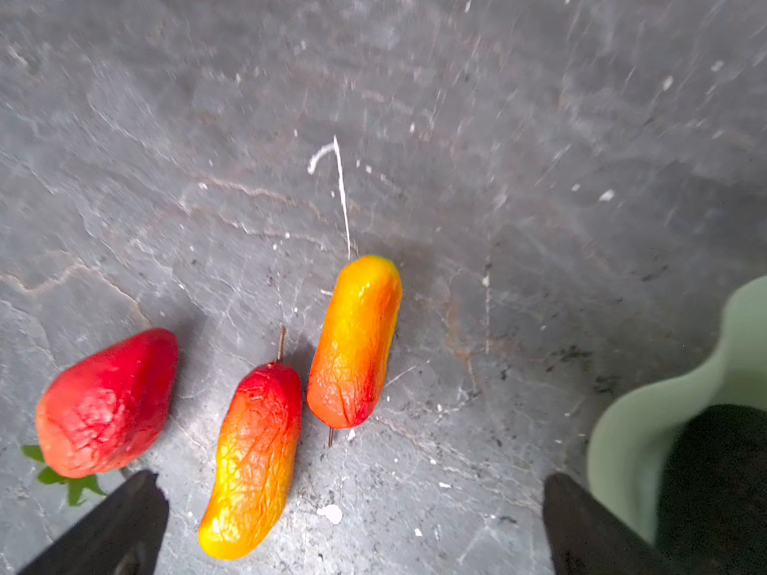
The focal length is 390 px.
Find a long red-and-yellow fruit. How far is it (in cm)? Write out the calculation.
Location: (360, 324)
Endpoints: (321, 333), (389, 350)
Size in the image = √((389 − 321)² + (350 − 333)²) = 70 px
Actual size ≈ 3.3 cm
Depth = focal length × actual size ÷ size in the image = 390 × 3.3 ÷ 70 = 18.4 cm
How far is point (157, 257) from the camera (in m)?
0.24
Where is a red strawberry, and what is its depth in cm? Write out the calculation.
Location: (104, 404)
Endpoints: (90, 356), (137, 457)
Size in the image = √((137 − 90)² + (457 − 356)²) = 111 px
Actual size ≈ 5.5 cm
Depth = focal length × actual size ÷ size in the image = 390 × 5.5 ÷ 111 = 19.3 cm
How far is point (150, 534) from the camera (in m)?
0.09
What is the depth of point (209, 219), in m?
0.24
